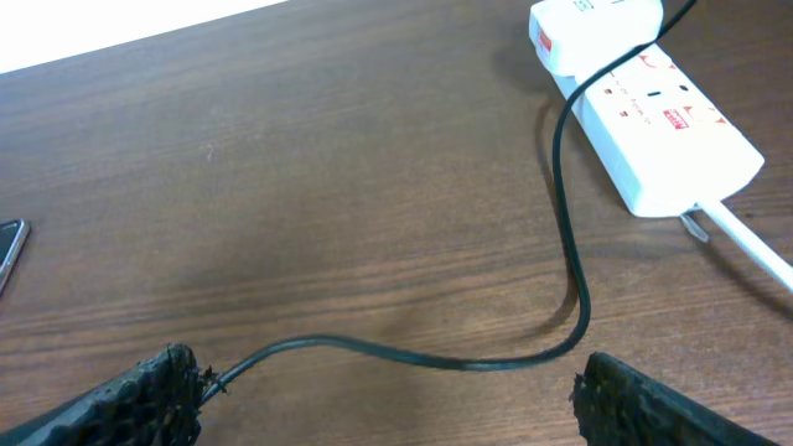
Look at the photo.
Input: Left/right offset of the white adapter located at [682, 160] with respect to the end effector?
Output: Right 14.9 cm.
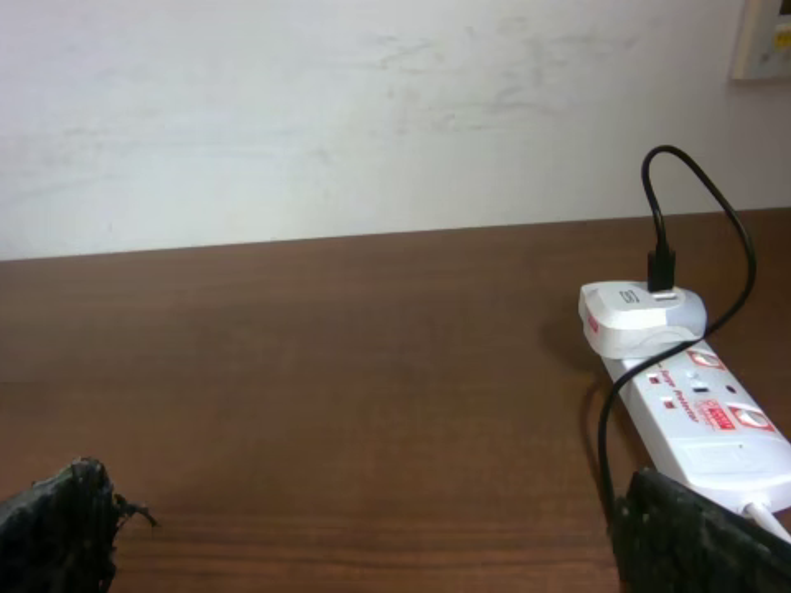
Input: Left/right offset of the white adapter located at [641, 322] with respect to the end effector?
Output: Right 16.8 cm.
